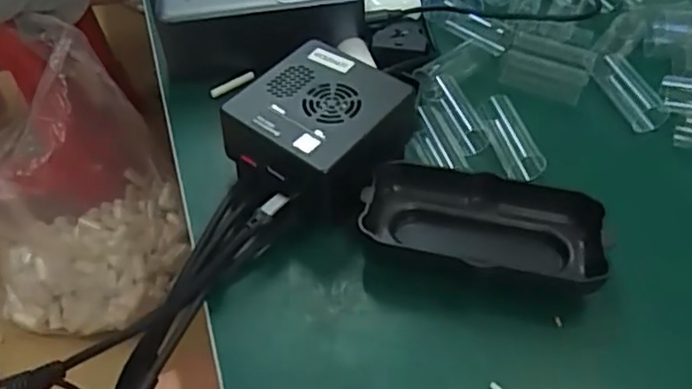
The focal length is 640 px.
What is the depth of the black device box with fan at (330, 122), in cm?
34.2
